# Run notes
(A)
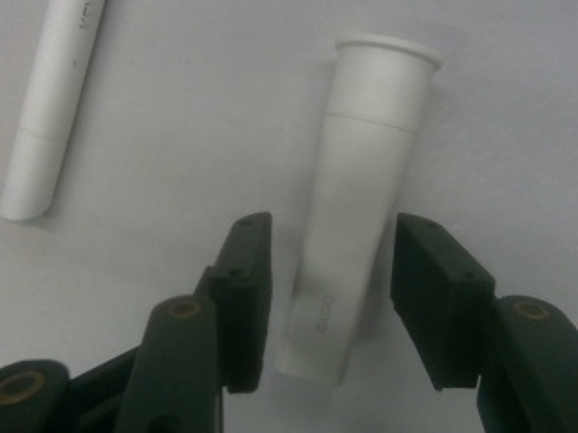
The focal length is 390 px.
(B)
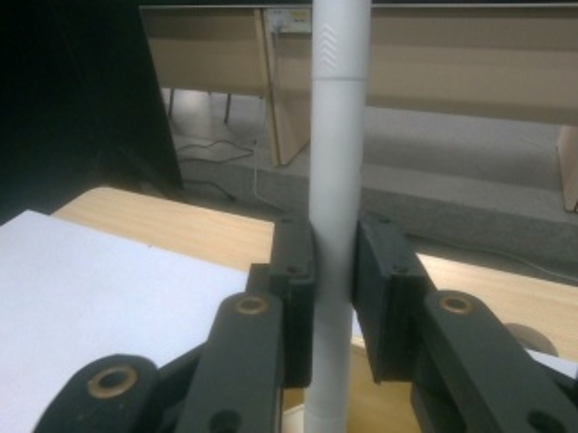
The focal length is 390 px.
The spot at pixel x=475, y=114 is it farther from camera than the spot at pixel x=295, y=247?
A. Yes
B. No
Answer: A
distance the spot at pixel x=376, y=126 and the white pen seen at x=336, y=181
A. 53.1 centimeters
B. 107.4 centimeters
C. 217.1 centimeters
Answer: C
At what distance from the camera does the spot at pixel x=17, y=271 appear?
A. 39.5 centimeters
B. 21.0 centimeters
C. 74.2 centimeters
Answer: A
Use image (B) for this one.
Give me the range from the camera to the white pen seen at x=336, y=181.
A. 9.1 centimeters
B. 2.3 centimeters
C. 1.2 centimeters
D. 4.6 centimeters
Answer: A
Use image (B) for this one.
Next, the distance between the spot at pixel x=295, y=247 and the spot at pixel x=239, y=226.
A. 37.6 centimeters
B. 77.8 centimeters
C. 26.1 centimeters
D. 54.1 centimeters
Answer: A
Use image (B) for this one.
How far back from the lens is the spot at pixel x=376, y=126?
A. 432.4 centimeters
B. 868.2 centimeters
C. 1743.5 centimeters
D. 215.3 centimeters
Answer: D
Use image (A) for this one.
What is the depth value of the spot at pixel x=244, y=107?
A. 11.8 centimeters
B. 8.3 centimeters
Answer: A
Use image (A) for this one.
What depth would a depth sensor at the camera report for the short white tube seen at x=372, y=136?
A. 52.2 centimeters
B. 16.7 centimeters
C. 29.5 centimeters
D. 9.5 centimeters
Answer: D
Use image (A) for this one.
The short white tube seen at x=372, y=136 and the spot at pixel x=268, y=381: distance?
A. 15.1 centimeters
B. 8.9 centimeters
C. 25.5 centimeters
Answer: B
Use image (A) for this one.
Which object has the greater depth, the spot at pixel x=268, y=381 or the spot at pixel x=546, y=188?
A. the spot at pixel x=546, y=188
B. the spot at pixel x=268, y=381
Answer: B
